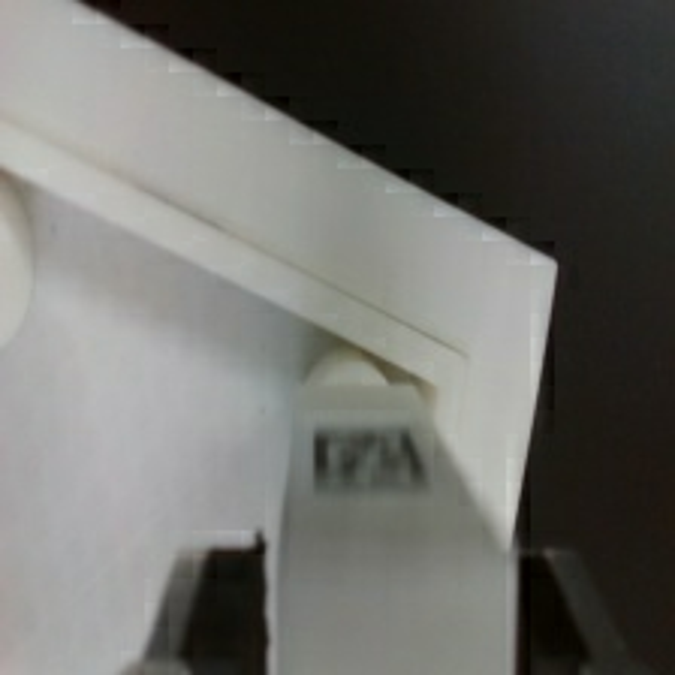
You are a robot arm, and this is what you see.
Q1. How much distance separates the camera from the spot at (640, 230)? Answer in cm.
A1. Roughly 16.3 centimeters

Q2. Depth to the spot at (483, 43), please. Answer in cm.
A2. Roughly 15.5 centimeters

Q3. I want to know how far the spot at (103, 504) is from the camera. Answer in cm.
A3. Roughly 15.1 centimeters

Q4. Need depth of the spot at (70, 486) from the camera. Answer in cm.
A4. Roughly 15.0 centimeters

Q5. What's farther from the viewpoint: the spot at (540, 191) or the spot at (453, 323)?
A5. The spot at (540, 191)

